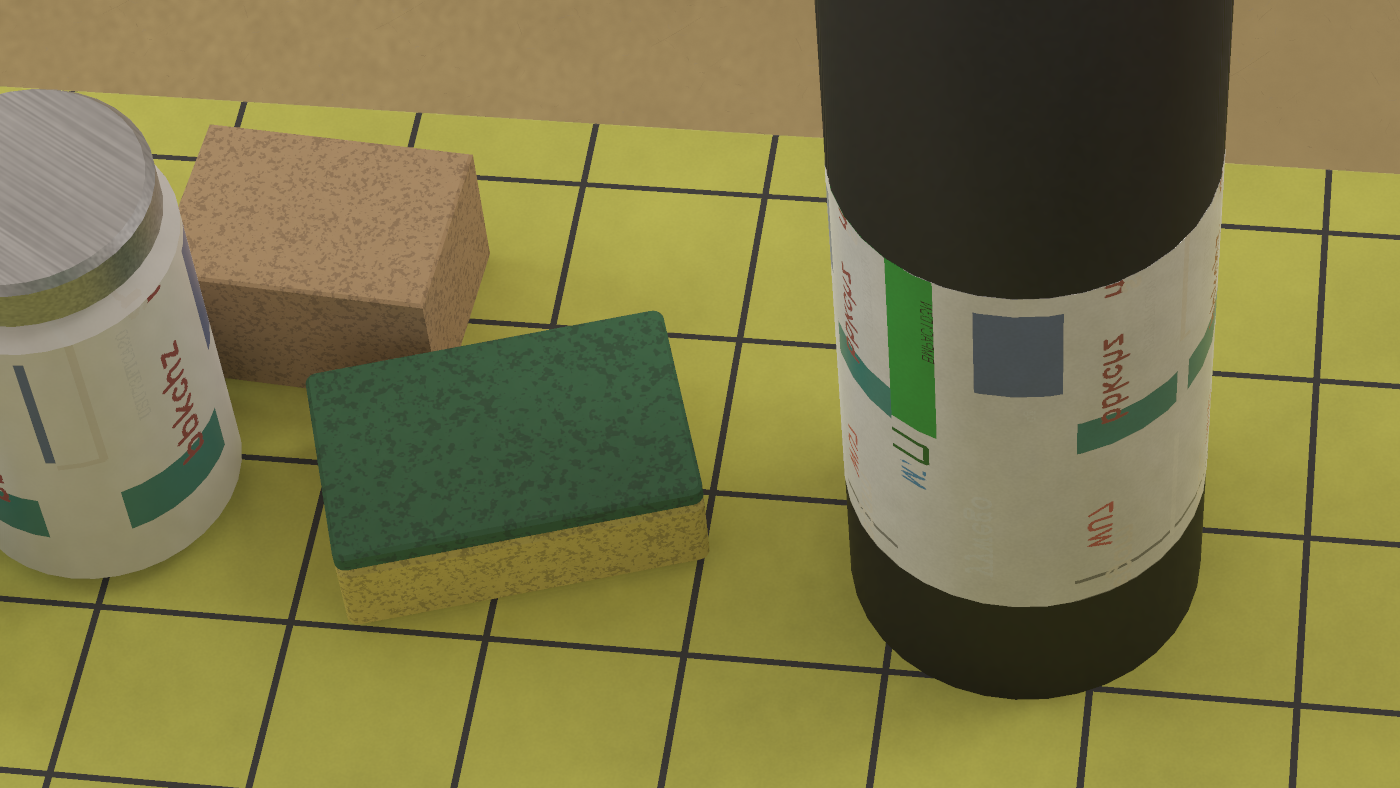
(1) Please give distance of the sponge at pixel (506, 467) from the box at pixel (330, 250). Use mm. Tell me briefly.
Solution: About 80mm apart.
(2) Tell me how far into the scene the sponge at pixel (506, 467) sits, measured from the camera. Use mm. Tell me briefly.
Solution: Somewhere near 957mm.
(3) I'd like the distance from the camera to pixel (165, 168). Use mm. Answer in a sentence.
Solution: Pixel (165, 168) sits about 1068mm away.
